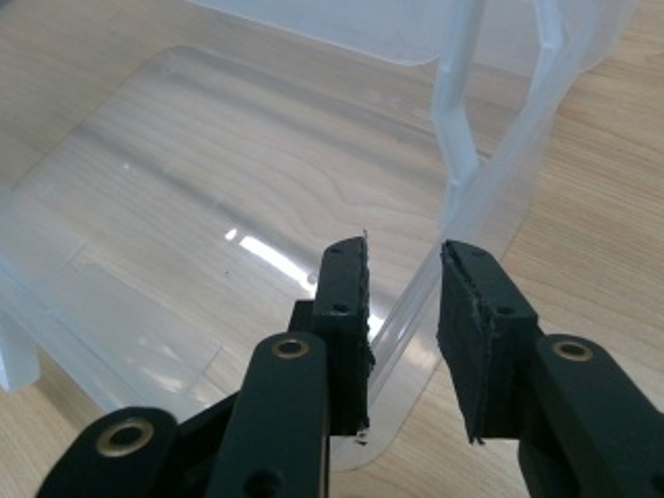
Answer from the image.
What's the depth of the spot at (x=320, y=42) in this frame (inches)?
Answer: Approximately 12.6 inches.
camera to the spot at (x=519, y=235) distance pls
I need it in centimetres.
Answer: Approximately 21.2 centimetres.
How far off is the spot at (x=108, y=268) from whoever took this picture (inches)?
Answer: Approximately 10.5 inches.
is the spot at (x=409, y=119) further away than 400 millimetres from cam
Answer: No.
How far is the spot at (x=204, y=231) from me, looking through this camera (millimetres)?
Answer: Approximately 263 millimetres.
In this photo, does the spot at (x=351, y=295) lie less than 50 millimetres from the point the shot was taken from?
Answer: No.
